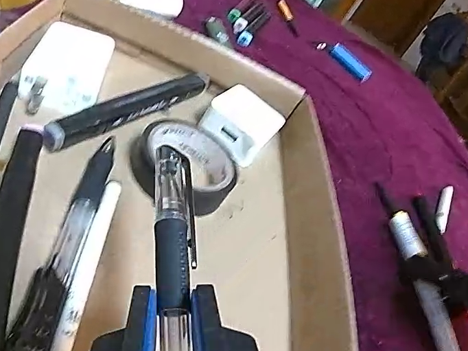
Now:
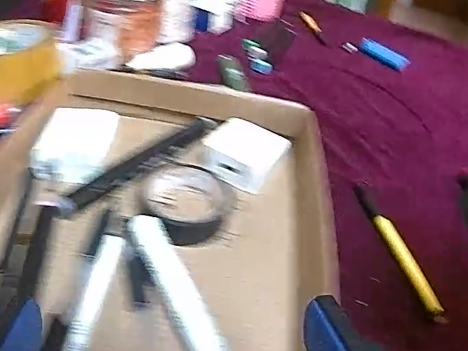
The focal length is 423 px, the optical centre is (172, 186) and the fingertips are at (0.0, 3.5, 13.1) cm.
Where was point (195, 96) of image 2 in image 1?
[197, 50]
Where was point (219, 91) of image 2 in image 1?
[222, 51]
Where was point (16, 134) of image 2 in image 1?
[0, 39]
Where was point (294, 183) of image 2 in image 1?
[281, 164]
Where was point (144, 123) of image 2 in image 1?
[135, 63]
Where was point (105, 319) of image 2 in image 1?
[100, 281]
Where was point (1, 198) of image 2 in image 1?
out of view
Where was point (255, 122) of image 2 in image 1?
[256, 93]
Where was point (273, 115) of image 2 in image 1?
[271, 91]
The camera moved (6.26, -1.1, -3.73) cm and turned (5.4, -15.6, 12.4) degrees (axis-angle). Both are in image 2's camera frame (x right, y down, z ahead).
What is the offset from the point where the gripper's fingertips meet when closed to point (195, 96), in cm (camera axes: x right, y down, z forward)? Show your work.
Same point in image 1: (197, 50)
Lens distortion: small
Corrected for the turn = (197, 50) rotated by (-5.4, 15.6, -12.4) degrees = (287, 73)
Shift in x = 287 - 195 = 92 px
Pixels from centre = 287 - 172 = 115 px
Depth = (focal length · move right - pixels from centre · move ahead) / shift = (423 · 6.26 - 115 · (-3.73)) / 92 = (2647.98 - (-428.95)) / 92 = 3076.93 / 92 = 33.4 cm
Right of the camera = (x - centre x) · depth / focal length = (195 - 172) · 33.4 / 423 = 1.8 cm
Down from the camera = (y - centre y) · depth / focal length = (96 - 186) · 33.4 / 423 = -7.1 cm
From the fingertips = (right, down, depth) - fingertips = (1.8, -7.1, 33.4) - (0.0, 3.5, 13.1) = (1.8, -10.6, 20.3) cm
Would the fingertips close on that exact spot? no
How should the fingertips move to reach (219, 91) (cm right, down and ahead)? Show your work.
Same point in image 1: (222, 51)
Lens distortion: small
Corrected for the turn = (222, 51) rotated by (-5.4, 15.6, -12.4) degrees = (314, 66)
Shift in x = 314 - 219 = 95 px
Pixels from centre = 314 - 172 = 142 px
Depth = (focal length · move right - pixels from centre · move ahead) / shift = (423 · 6.26 - 142 · (-3.73)) / 95 = (2647.98 - (-529.66)) / 95 = 3177.64 / 95 = 33.4 cm
Right of the camera ≈ 3.8 cm
Down from the camera ≈ -7.7 cm
From the fingertips = (right, down, depth) - fingertips = (3.8, -7.7, 33.4) - (0.0, 3.5, 13.1) = (3.8, -11.2, 20.3) cm
Would the fingertips close on that exact spot? no
